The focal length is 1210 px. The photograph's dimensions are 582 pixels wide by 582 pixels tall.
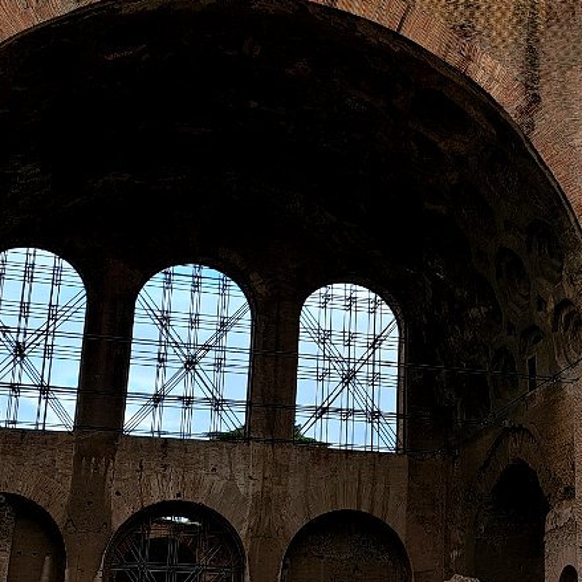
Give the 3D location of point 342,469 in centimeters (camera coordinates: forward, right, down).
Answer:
(2163, 93, 321)

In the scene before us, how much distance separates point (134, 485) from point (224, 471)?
1561mm

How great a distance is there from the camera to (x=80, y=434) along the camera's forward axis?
21112 mm

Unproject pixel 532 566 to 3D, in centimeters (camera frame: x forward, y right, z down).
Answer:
(2068, 418, 479)

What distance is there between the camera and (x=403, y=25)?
17125 mm

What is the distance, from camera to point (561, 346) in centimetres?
1763

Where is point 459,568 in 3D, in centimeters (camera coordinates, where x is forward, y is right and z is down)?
(2108, 296, 488)

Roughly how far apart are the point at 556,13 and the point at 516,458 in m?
6.91

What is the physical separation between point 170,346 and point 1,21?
7.55 meters

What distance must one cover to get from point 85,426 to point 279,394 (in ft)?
11.3

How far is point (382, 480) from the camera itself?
71.2 ft

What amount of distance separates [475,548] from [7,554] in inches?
308

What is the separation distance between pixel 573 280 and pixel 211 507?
7.76 meters

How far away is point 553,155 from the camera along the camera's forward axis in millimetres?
16967

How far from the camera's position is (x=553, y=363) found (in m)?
17.9

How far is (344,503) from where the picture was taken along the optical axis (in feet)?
70.4

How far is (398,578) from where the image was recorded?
21664 millimetres

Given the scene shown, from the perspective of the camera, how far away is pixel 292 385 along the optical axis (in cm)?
2210
